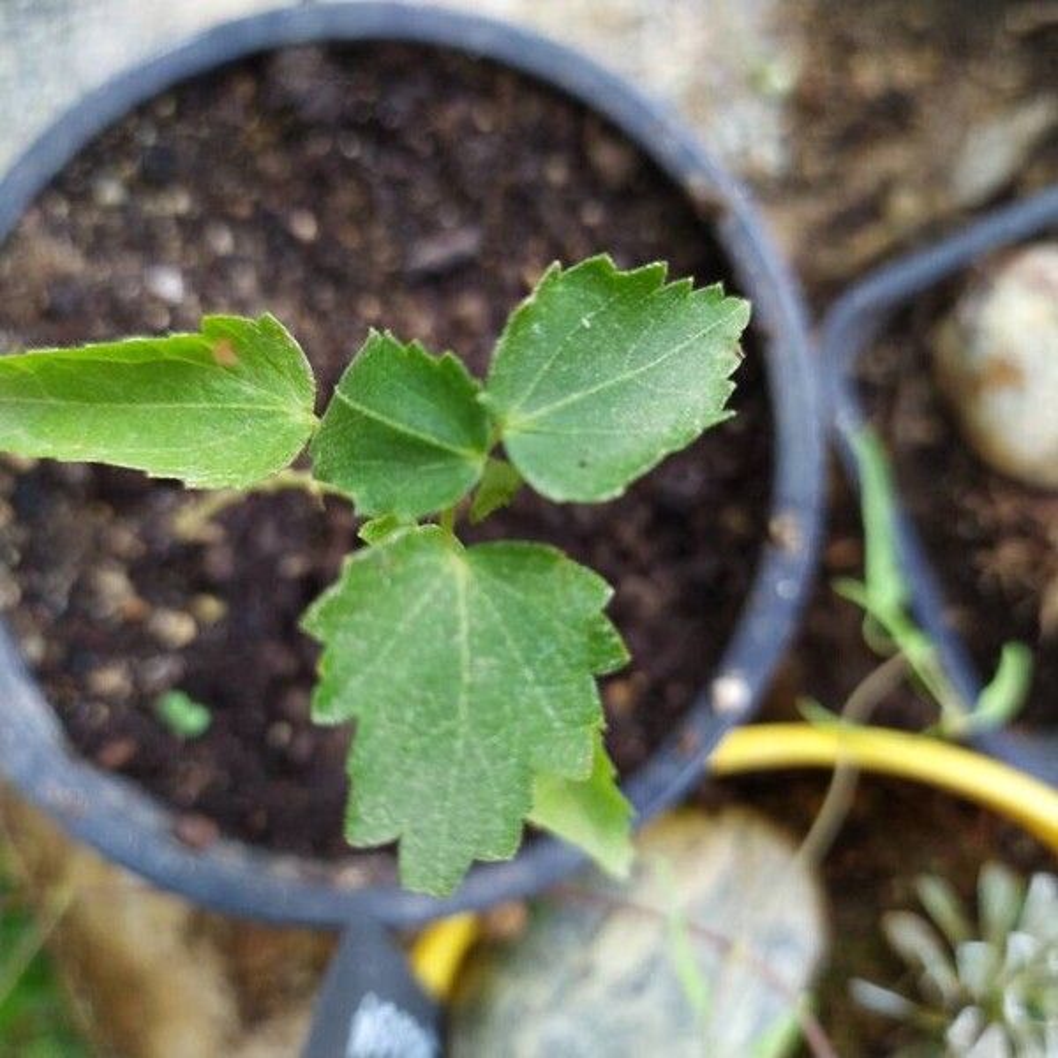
What's farther from the viewpoint: the leaf with serrated edge @ (x=459, y=692) or the small green sprout @ (x=901, y=623)? The small green sprout
Is the leaf with serrated edge @ (x=459, y=692) more than 7 cm in width? Yes or no? No
